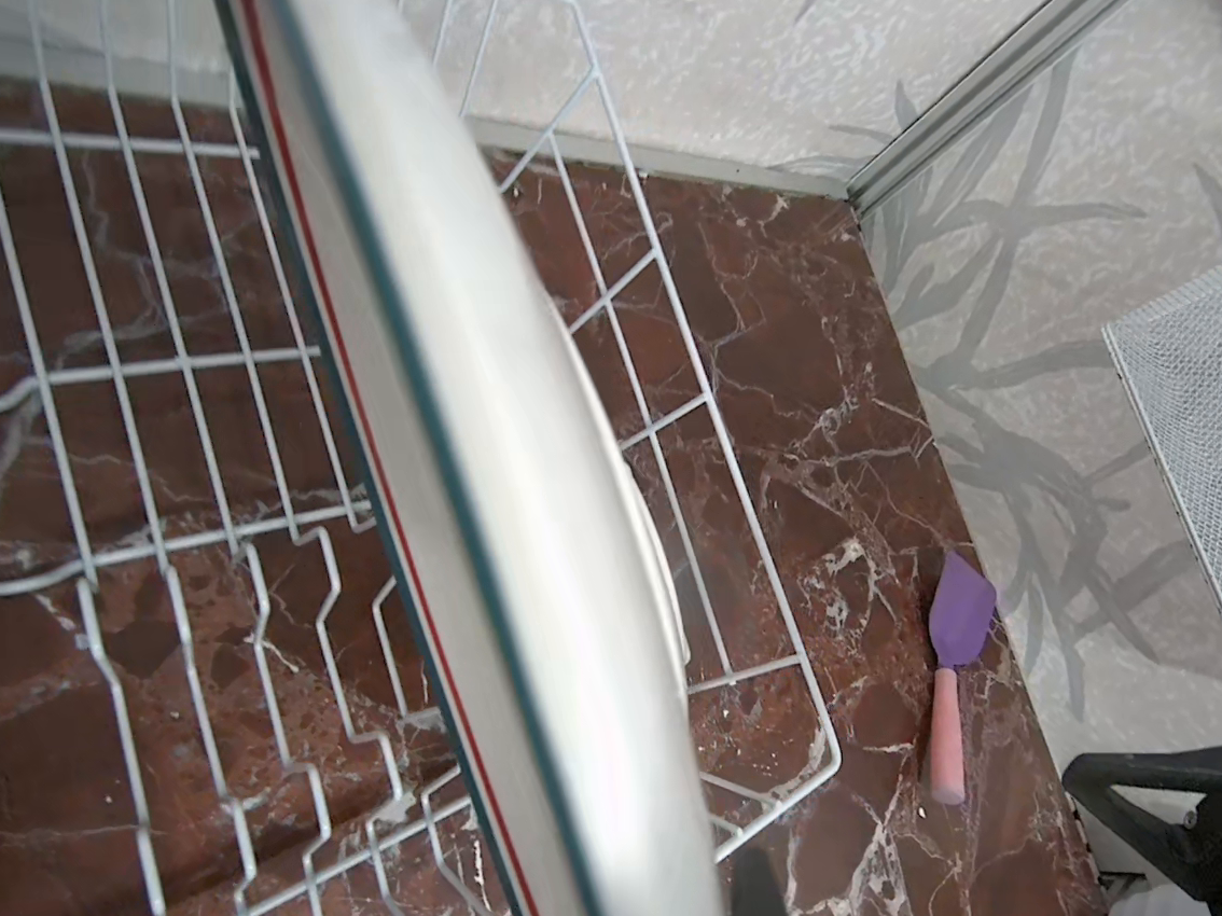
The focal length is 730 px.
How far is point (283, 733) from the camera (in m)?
0.338
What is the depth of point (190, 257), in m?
0.378
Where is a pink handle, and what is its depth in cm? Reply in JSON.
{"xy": [949, 777], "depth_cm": 55.8}
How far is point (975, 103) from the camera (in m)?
0.710
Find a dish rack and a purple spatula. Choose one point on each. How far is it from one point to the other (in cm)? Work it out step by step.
Dish rack: at (289, 759), depth ≈ 33.6 cm
Purple spatula: at (964, 601), depth ≈ 65.5 cm
Gap in the image plane ≈ 42.3 cm
Depth gap = 65.5 − 33.6 = 31.9 cm
Distance = √(gap in the image plane² + depth gap²) = √(42.3² + 31.9²) = 53.0 cm
